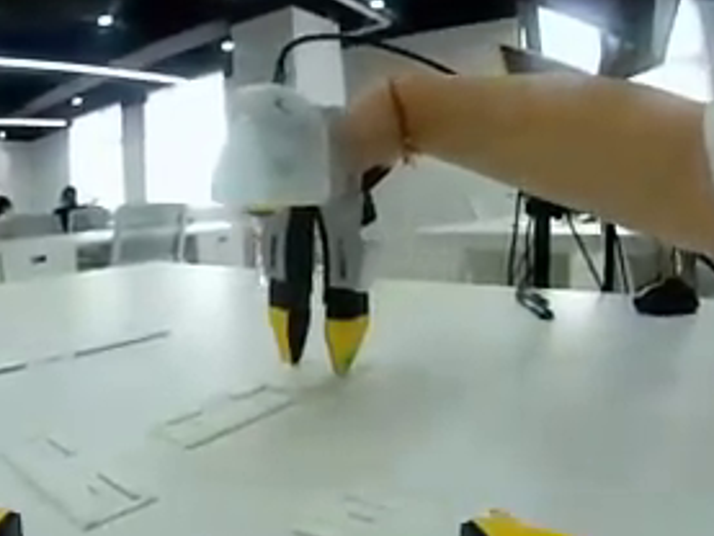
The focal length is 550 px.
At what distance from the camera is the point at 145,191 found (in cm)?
535.0

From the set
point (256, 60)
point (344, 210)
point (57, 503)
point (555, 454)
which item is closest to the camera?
point (57, 503)

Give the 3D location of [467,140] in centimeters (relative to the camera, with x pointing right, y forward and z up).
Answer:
(7.4, 34.2, 8.1)

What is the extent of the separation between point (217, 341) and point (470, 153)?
1.016 ft

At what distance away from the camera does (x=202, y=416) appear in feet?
1.060

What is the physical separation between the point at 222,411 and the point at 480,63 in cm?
495.5

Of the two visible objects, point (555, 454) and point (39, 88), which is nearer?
point (555, 454)

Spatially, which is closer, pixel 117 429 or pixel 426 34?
pixel 117 429

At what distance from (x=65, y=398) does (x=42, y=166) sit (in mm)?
5709

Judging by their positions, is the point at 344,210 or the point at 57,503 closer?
the point at 57,503

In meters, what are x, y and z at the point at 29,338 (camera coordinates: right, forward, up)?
(-0.337, 0.491, -0.077)

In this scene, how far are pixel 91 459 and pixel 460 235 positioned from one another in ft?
6.950

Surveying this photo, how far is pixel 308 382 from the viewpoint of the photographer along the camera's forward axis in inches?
15.56

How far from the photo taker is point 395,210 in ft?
16.727

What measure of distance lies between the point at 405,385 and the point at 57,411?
24.3 centimetres

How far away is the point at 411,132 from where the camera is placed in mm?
367

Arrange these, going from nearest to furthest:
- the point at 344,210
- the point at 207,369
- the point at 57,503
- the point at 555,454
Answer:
the point at 57,503 → the point at 555,454 → the point at 344,210 → the point at 207,369

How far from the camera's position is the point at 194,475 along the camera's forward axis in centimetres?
24.6

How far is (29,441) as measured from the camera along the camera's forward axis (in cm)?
26.3

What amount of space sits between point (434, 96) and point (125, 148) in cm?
555.3

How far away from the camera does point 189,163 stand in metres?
5.306

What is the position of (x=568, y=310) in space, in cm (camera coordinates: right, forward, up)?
(25.7, 62.1, -5.0)

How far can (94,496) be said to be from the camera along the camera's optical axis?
0.704 feet
